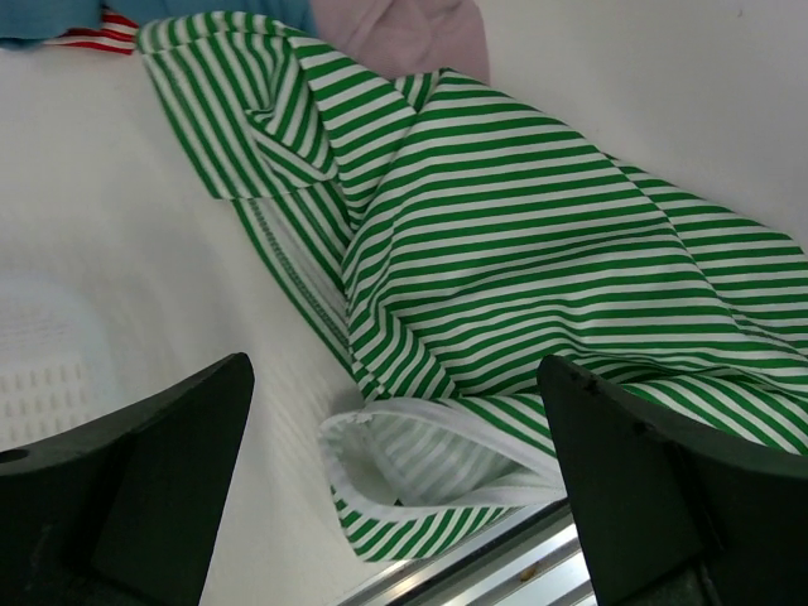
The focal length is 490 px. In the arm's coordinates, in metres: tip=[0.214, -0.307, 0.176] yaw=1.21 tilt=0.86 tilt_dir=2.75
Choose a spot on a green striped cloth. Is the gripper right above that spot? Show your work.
Green striped cloth: at (456, 240)
Spot straight below the gripper: (391, 340)
Offset right in the picture ≈ 0.037 m
Offset up in the picture ≈ 0.058 m
Picture right, in the arm's axes = (cos(yaw), sin(yaw)) = (cos(1.21), sin(1.21)) = (0.353, 0.936)
Picture up, in the arm's axes = (-sin(yaw), cos(yaw)) = (-0.936, 0.353)
Move = offset right × picture right + offset up × picture up = 0.037 × (0.353, 0.936) + 0.058 × (-0.936, 0.353) = (-0.041, 0.055) m
Target = tip + move = (0.214, -0.307) + (-0.041, 0.055) = (0.173, -0.252) m
Length of the move = √((-0.041)² + 0.055²) = 0.069 m
Lined up (within 0.02 m)? 0.069 ≥ 0.02, so no
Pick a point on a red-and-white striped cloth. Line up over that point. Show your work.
Red-and-white striped cloth: at (116, 34)
Spot straight below the gripper: (391, 340)
Offset right in the picture ≈ -0.166 m
Offset up in the picture ≈ 0.178 m
Picture right, in the arm's axes = (cos(yaw), sin(yaw)) = (cos(1.21), sin(1.21)) = (0.353, 0.936)
Picture up, in the arm's axes = (-sin(yaw), cos(yaw)) = (-0.936, 0.353)
Move = offset right × picture right + offset up × picture up = -0.166 × (0.353, 0.936) + 0.178 × (-0.936, 0.353) = (-0.225, -0.093) m
Target = tip + move = (0.214, -0.307) + (-0.225, -0.093) = (-0.011, -0.400) m
Length of the move = √((-0.225)² + (-0.093)²) = 0.243 m
Already lined up (within 0.02 m)? 0.243 ≥ 0.02, so no
